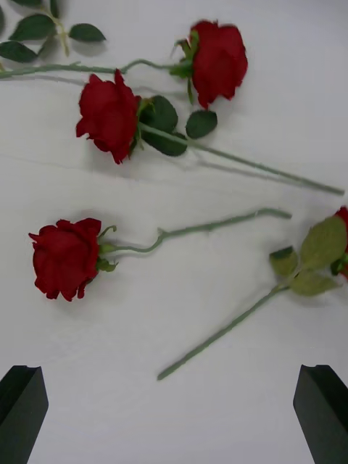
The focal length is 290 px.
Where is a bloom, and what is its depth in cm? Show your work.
Position in the image: (109, 114)
Edges: (81, 112), (137, 119)
Size in pixels = √((137 − 81)² + (119 − 112)²) = 56 px
Actual size ≈ 5.8 cm
Distance from the camera = focal length × actual size ÷ size in pixels = 290 × 5.8 ÷ 56 = 30.0 cm
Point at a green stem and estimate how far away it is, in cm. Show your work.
Position in the image: (278, 288)
Edges: (157, 378), (282, 287)
Size in pixels = √((282 − 157)² + (378 − 287)²) = 155 px
Actual size ≈ 18.1 cm
Distance from the camera = focal length × actual size ÷ size in pixels = 290 × 18.1 ÷ 155 = 33.9 cm
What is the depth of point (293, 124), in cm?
37.5
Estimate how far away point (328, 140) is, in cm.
37.7
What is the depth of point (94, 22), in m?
0.369
